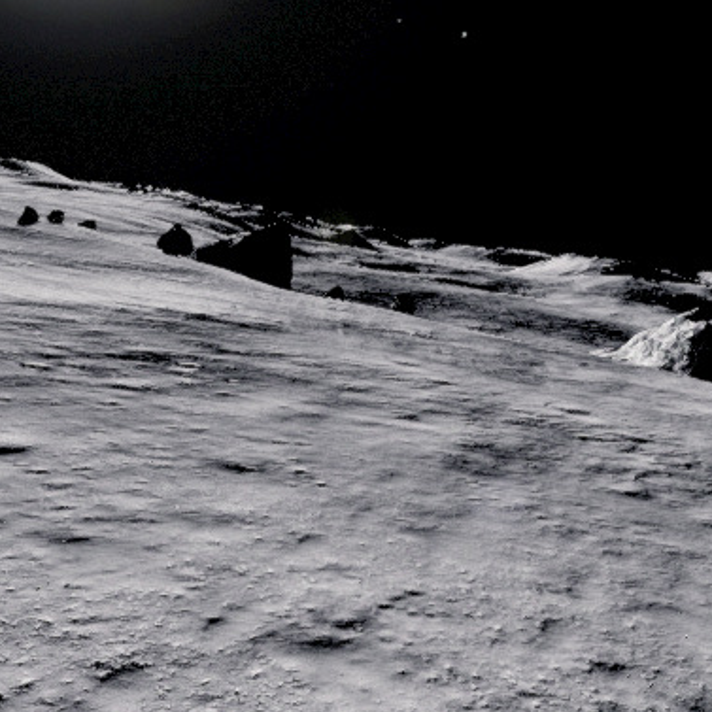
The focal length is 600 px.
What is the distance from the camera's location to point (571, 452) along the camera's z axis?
18.2 m

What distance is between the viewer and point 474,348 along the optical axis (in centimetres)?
3513

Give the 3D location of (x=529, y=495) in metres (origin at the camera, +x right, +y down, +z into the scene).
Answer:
(4.21, 3.36, 14.18)

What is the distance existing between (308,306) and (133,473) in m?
29.5

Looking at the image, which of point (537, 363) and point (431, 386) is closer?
point (431, 386)

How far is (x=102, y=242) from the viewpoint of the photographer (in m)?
58.3

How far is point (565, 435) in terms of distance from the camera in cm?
2008

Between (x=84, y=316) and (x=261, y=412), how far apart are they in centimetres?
1274

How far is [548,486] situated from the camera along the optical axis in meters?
15.0

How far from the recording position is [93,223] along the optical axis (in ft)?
268

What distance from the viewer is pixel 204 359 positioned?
73.0 feet

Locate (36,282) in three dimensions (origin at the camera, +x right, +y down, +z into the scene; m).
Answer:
(-16.16, -3.76, 32.51)

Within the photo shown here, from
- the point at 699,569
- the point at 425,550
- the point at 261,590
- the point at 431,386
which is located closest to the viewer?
the point at 261,590

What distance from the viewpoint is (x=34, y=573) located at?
335 inches

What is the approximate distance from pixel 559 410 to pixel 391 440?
984cm

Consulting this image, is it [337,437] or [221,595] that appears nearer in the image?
[221,595]

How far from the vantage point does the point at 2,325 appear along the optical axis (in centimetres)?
2222

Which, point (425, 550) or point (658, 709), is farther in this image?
point (425, 550)

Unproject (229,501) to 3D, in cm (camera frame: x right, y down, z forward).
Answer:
(-229, 272, 1152)

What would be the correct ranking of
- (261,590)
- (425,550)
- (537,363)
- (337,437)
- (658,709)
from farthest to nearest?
(537,363)
(337,437)
(425,550)
(261,590)
(658,709)

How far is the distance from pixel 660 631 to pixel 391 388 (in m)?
14.4

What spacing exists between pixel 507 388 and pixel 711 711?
1901 cm

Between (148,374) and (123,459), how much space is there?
22.4 feet
